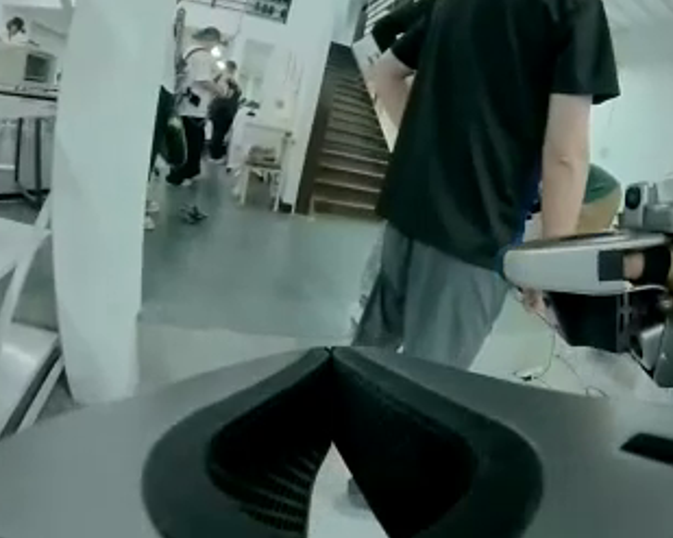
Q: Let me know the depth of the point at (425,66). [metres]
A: ~0.651 metres
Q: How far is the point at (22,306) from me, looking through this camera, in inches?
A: ~38.5 inches
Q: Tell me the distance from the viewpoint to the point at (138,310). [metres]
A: ~1.138 metres
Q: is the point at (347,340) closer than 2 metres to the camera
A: yes
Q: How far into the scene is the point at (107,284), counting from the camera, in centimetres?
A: ~89.1 centimetres
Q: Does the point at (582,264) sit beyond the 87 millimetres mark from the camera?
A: yes
